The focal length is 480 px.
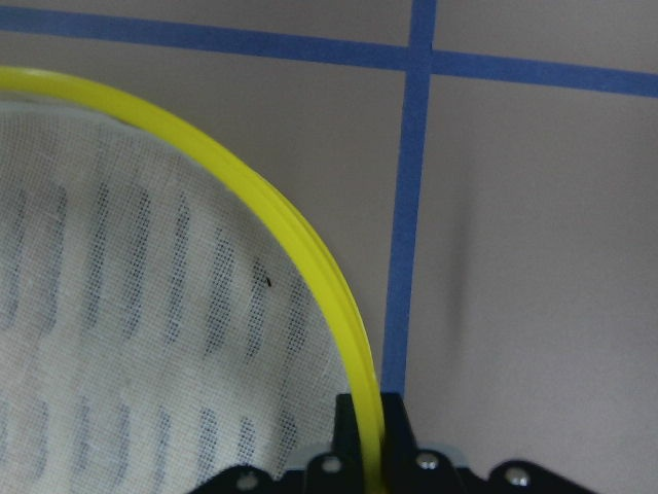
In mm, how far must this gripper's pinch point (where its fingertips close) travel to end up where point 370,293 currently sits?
51

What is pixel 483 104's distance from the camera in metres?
0.19

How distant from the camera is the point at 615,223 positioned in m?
0.20

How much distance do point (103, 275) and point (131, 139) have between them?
0.05m

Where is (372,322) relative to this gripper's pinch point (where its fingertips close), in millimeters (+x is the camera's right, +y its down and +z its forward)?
(4, -28, 32)

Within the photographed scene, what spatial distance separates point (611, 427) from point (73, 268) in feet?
0.71

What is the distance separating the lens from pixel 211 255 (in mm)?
156

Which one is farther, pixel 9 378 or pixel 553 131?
pixel 553 131

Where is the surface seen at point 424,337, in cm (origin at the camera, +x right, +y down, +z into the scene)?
(3.6, 3.8, 19.3)

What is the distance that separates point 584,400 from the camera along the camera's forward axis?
196 mm

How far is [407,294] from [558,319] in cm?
6.3

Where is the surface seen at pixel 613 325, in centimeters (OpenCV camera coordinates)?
(11.5, 3.4, 19.6)

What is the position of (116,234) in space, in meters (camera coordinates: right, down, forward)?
(-0.072, -0.003, 0.157)

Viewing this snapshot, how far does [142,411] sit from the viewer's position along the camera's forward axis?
159 mm

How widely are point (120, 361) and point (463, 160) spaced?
148mm

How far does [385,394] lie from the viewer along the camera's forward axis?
15.6cm

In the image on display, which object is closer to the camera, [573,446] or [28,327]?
[28,327]

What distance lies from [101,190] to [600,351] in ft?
0.66

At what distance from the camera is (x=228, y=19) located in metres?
0.19

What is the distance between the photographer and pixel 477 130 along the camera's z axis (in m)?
0.19

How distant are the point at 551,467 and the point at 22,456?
7.87 inches

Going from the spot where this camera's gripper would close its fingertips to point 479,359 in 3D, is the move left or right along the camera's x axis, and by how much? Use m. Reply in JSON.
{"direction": "right", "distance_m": 0.048}

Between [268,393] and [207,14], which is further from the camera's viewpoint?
[207,14]

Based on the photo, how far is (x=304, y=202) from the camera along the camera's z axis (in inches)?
7.50

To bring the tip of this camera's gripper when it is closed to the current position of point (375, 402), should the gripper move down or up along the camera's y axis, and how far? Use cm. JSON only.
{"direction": "up", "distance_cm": 1.9}
